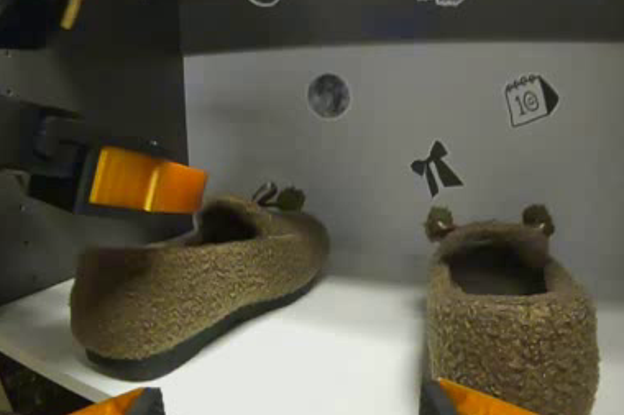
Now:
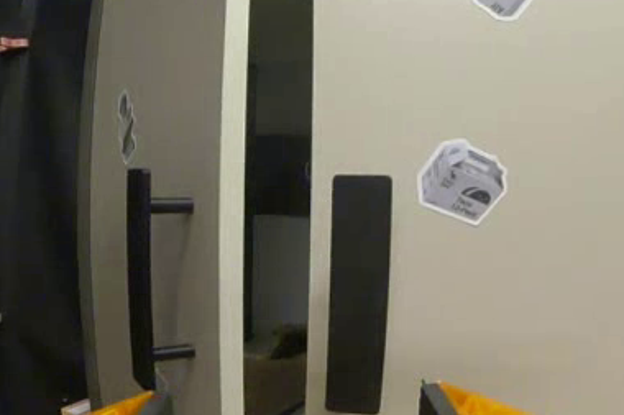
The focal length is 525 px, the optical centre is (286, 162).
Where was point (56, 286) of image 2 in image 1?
out of view
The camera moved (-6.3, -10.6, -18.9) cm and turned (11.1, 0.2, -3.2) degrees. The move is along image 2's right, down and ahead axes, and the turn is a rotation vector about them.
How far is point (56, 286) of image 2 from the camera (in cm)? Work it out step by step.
Match in image 1: out of view, so can't triangulate
Depth ~ 104.1 cm
